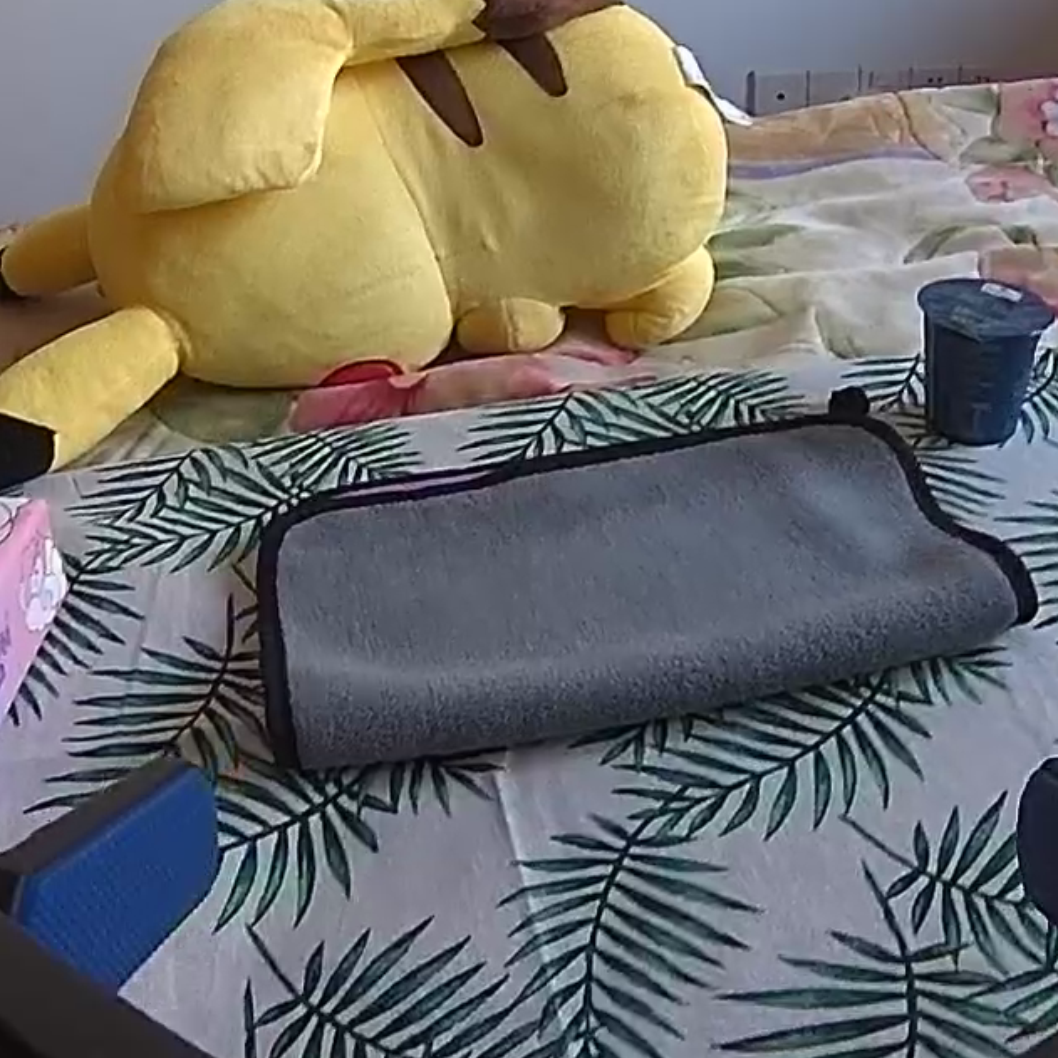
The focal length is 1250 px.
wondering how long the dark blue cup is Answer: Maybe 8.1 centimetres.
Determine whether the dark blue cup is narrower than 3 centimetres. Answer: no
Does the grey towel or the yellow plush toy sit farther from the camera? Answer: Looks like the yellow plush toy.
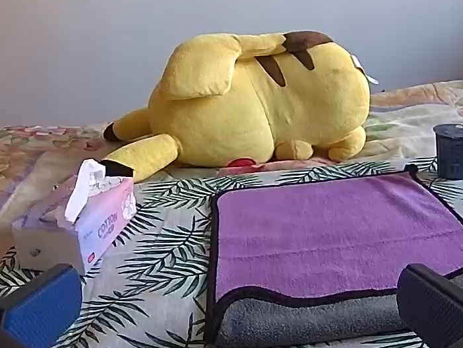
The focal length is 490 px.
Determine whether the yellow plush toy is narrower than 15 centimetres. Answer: no
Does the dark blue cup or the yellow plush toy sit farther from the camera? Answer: Looks like the yellow plush toy.
